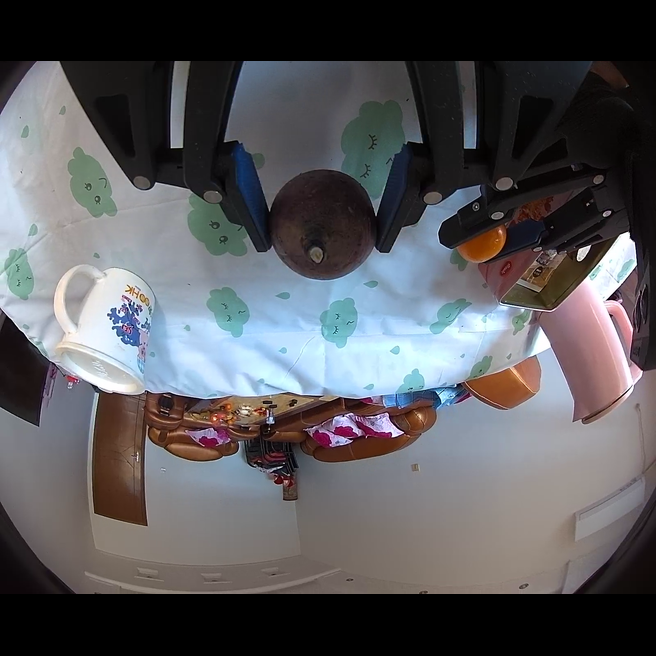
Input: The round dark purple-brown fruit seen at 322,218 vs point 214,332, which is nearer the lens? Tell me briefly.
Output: The round dark purple-brown fruit seen at 322,218, I think.
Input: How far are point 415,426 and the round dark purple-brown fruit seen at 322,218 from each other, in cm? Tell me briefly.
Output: 260.2 cm or so.
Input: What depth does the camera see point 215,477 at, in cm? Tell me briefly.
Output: It's about 301.4 cm away.
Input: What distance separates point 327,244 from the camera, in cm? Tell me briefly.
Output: About 9.6 cm.
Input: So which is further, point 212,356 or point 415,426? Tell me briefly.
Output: Point 415,426 is deeper.
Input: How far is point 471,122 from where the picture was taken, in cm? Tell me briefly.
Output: Looks like 11.0 cm.
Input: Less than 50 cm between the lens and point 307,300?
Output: yes
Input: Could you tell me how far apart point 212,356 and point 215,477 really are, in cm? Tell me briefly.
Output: The distance is about 405.3 cm.
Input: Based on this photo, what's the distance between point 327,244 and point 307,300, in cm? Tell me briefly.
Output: Straight line: 15.7 cm.
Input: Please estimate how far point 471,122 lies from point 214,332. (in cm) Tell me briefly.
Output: That's roughly 30.8 cm.
